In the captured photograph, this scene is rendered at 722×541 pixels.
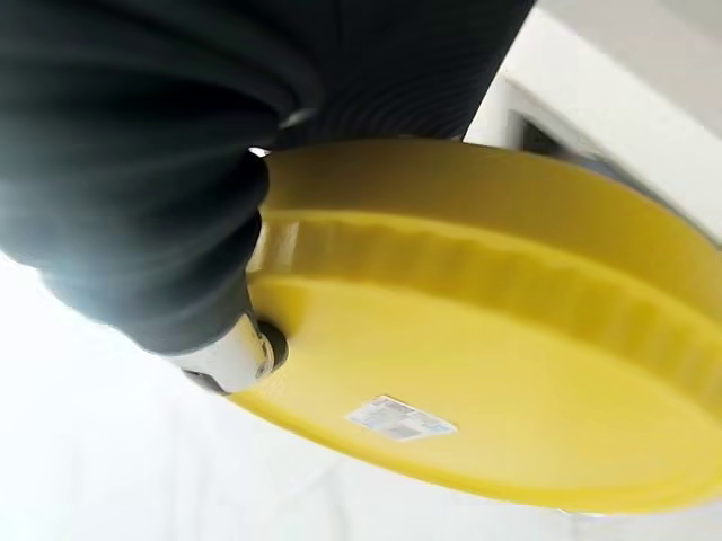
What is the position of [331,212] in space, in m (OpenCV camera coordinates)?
(-0.003, -0.018, 0.082)

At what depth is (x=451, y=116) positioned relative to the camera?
110 mm

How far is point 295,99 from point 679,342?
0.317 feet

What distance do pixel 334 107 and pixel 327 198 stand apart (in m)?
0.03

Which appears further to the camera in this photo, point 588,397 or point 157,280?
point 588,397

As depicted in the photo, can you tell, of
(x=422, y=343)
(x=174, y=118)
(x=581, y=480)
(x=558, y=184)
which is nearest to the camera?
(x=174, y=118)

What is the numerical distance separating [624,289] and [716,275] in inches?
0.96

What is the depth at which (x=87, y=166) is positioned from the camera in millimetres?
44

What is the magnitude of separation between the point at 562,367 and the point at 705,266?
0.04 meters

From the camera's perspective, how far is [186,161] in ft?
0.17

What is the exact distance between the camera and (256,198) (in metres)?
0.06

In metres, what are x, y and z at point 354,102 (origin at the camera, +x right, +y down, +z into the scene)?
(0.003, -0.049, 0.093)

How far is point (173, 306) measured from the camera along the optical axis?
65mm

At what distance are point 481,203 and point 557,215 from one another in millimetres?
16

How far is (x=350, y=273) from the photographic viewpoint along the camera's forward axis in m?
0.08

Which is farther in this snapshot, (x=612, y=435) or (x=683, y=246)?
(x=612, y=435)

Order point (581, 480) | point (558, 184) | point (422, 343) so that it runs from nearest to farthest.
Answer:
point (558, 184) → point (422, 343) → point (581, 480)

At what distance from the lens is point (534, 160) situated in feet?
0.26

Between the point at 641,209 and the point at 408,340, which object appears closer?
the point at 641,209

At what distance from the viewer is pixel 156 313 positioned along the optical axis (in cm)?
6.6

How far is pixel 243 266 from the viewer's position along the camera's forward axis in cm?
7.1

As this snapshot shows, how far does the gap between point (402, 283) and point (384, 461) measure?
0.17m

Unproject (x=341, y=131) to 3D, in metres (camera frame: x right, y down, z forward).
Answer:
(-0.001, -0.044, 0.099)
